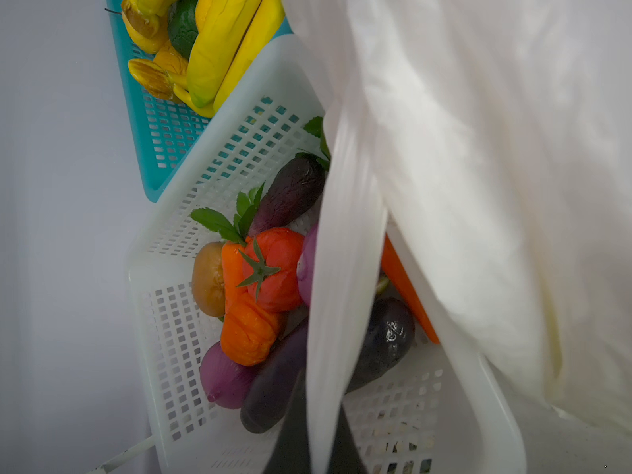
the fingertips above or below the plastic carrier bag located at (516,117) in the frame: below
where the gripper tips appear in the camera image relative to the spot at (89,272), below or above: below
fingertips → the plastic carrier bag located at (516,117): 9 centimetres
